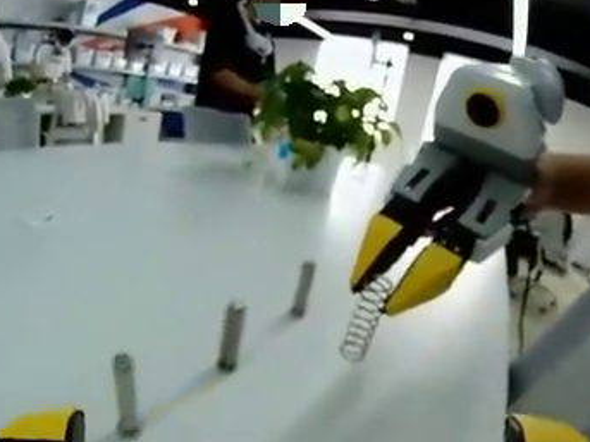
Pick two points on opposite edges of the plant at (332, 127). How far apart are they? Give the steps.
Real size ≈ 32.5 cm
Edges: (262, 100), (379, 146)
Size in pixels = √((379 - 262)² + (146 - 100)²) = 126 px
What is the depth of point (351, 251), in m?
0.572
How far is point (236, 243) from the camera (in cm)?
50.4
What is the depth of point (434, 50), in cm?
434.7
